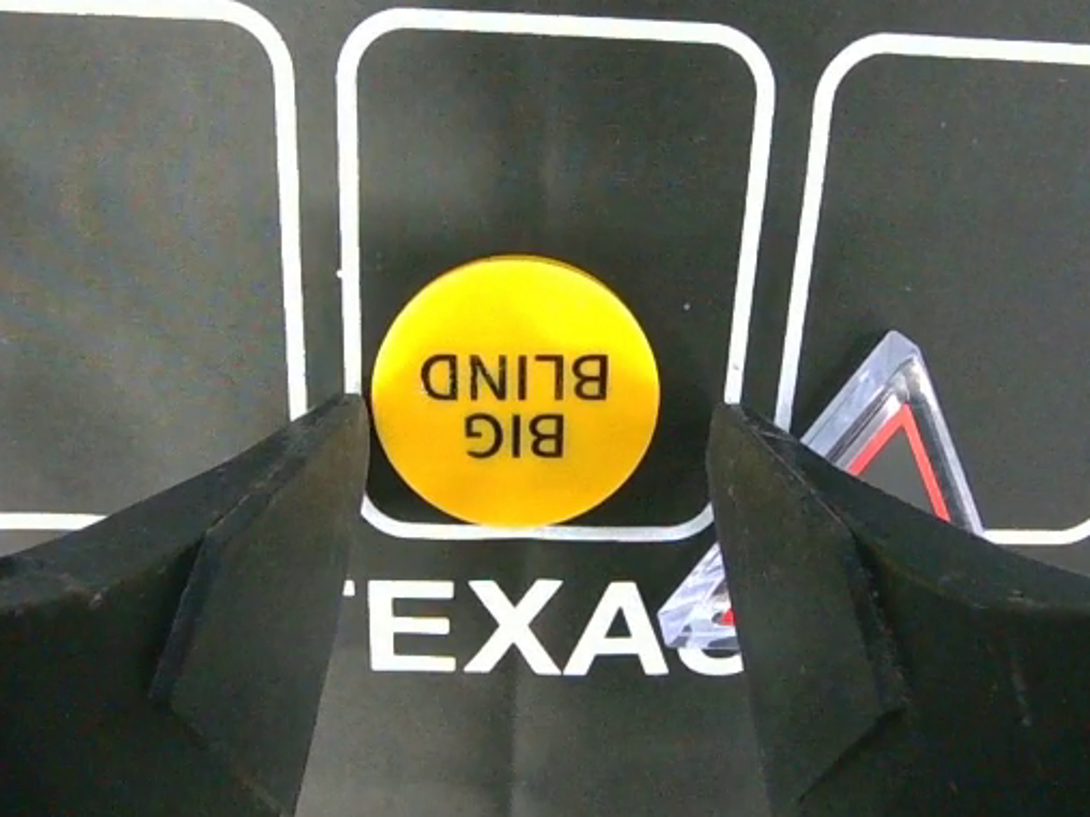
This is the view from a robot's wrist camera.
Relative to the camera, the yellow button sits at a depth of 5.5 inches.
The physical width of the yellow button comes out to 1.9 inches.
